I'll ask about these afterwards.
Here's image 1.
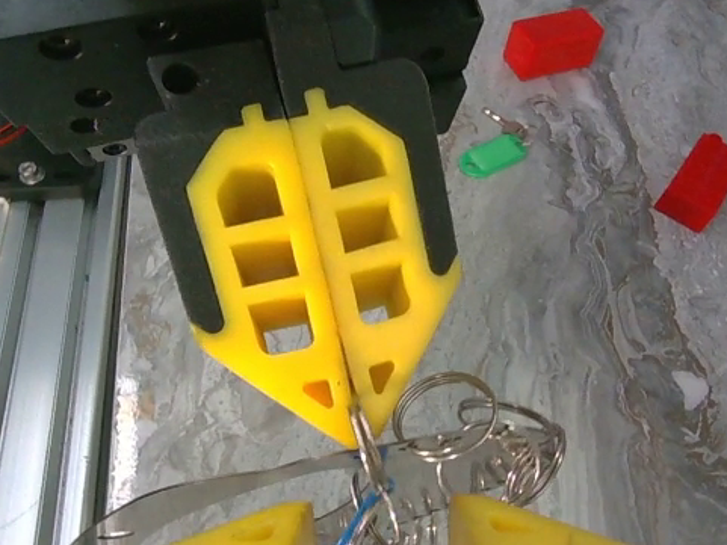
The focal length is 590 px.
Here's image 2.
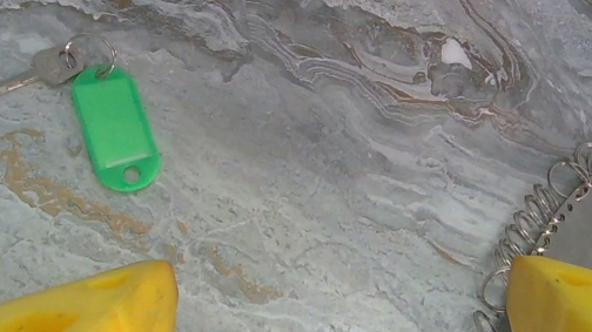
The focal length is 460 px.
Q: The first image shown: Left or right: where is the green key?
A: right
